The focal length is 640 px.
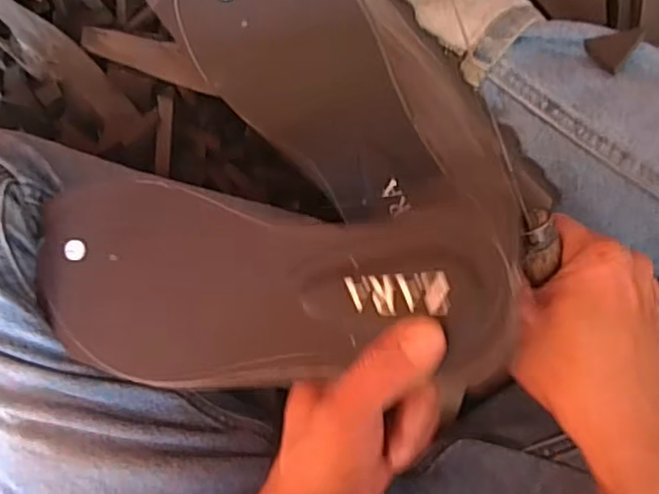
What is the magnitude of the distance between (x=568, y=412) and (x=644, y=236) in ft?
0.472

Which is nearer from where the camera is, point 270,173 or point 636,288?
point 636,288

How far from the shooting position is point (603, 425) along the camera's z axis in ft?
0.904

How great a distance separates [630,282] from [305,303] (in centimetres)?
14.4

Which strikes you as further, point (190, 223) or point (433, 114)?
point (433, 114)

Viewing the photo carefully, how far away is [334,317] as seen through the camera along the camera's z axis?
0.974ft

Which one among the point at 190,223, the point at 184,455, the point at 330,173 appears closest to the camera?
the point at 190,223

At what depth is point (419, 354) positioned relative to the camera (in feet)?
0.887

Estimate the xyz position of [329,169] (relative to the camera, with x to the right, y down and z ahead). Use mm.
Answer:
(-1, -47, 410)

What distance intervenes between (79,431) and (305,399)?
14.6 centimetres

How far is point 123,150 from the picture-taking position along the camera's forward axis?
16.74 inches

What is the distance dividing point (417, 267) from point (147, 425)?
0.187 m

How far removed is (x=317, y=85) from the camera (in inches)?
15.76

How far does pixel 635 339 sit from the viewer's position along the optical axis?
11.24 inches

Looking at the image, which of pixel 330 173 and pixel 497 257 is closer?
pixel 497 257

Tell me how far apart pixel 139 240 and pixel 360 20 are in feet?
0.592

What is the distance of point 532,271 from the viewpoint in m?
0.303

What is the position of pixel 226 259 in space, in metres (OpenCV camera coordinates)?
(-0.052, 0.007, 0.318)

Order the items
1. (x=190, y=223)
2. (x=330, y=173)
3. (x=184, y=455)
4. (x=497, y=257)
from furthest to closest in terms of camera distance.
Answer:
(x=330, y=173) > (x=184, y=455) > (x=190, y=223) > (x=497, y=257)

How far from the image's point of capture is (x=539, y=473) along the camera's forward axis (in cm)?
37.5

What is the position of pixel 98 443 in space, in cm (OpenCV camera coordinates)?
(-13.2, 11.3, 35.5)

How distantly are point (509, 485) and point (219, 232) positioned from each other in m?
0.227

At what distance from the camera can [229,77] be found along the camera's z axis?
1.347ft
